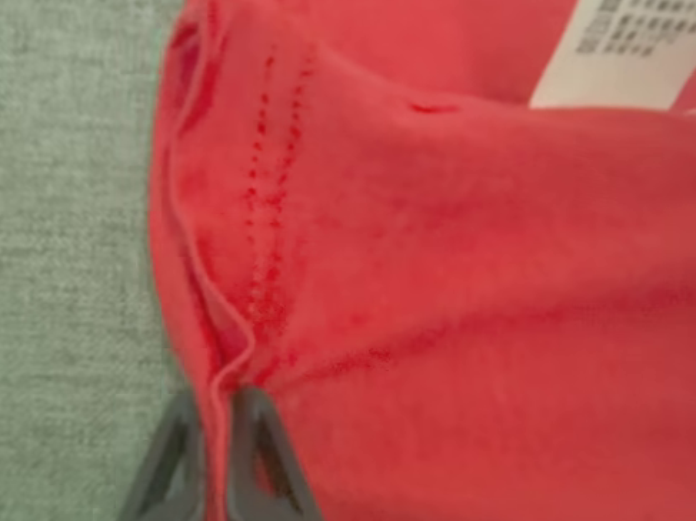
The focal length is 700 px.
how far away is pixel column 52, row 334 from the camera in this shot 99 millimetres
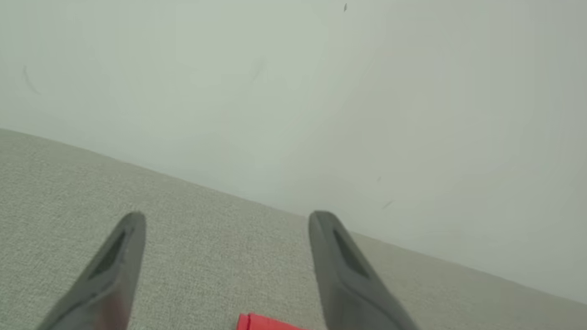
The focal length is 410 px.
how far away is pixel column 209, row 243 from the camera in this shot 342 millimetres
